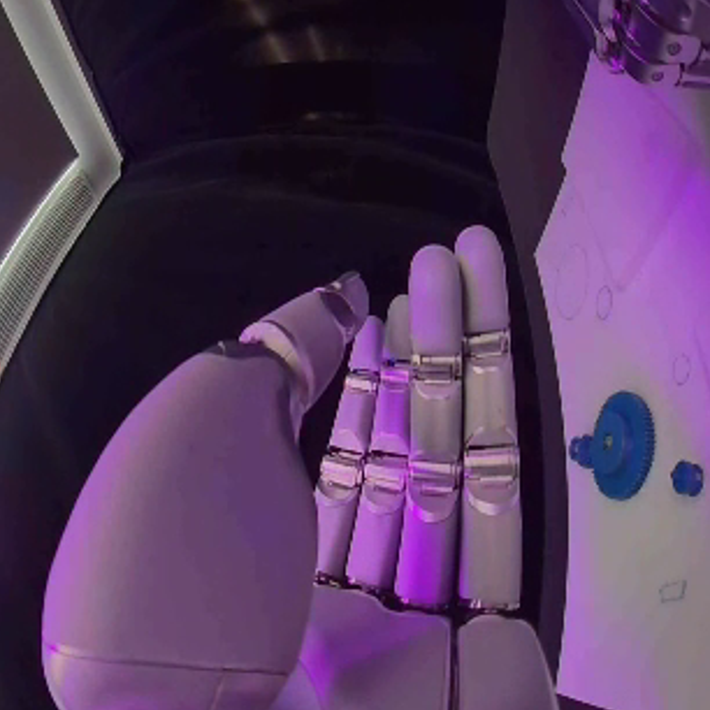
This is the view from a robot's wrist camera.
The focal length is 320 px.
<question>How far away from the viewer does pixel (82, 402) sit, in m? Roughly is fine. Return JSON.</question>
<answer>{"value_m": 0.66}</answer>
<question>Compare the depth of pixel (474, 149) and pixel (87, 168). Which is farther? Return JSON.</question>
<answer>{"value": "pixel (87, 168)"}</answer>
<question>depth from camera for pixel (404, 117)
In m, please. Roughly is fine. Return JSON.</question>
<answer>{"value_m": 0.98}</answer>
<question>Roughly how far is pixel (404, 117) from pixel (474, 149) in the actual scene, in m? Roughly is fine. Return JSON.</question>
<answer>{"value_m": 0.25}</answer>
